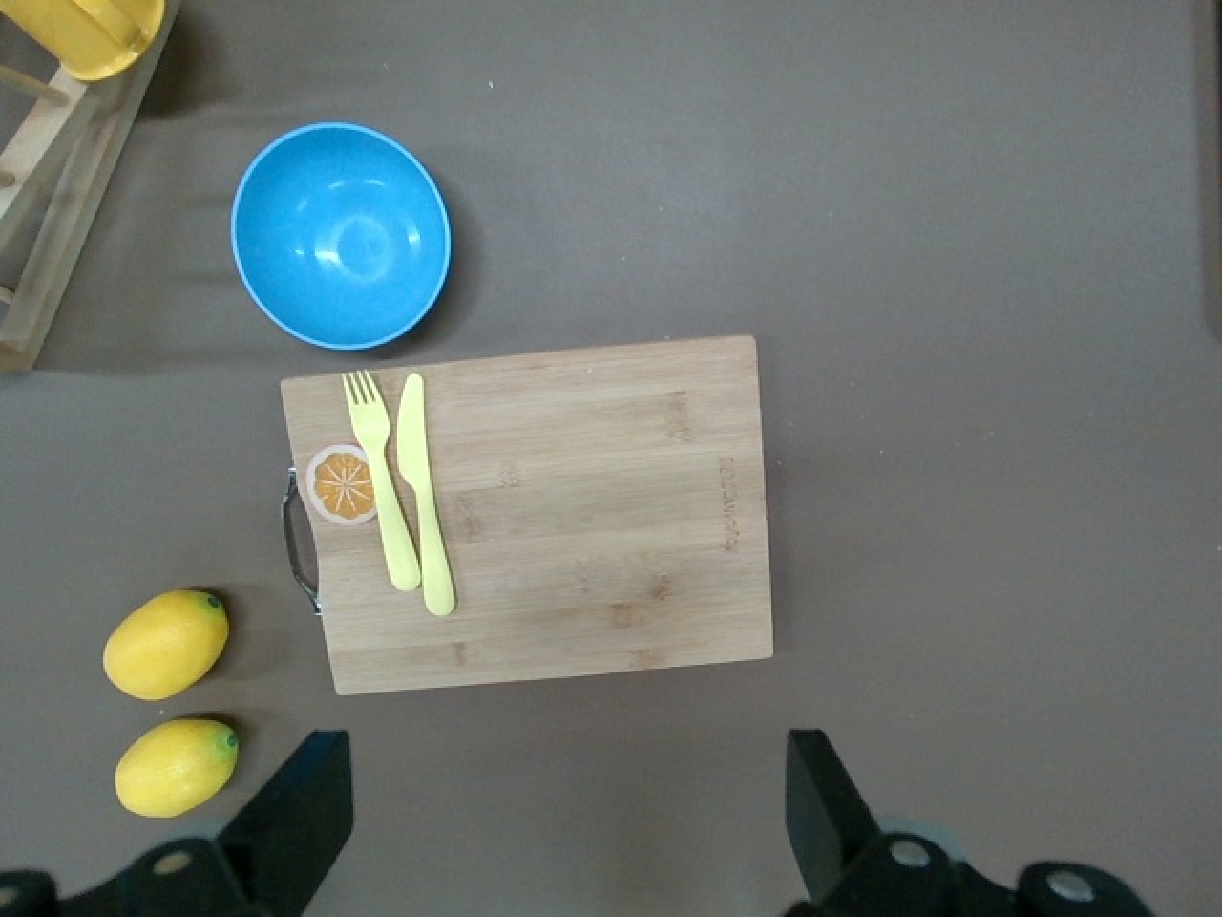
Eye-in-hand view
Operator: what is distance between the cutting board at x=554, y=509 and the blue bowl at x=340, y=234
(1) 14.6 in
(2) 9.2 in
Robot: 2
Operator: The cutting board — depth?
(1) 3.7 in
(2) 20.7 in
(3) 11.6 in
(4) 6.5 in
Robot: 2
Operator: What's the camera depth reading for the blue bowl?
(1) 12.2 in
(2) 19.3 in
Robot: 2
Operator: With the gripper opened to 6 in, will the cutting board fit between the fingers?
(1) No
(2) Yes
Robot: 1
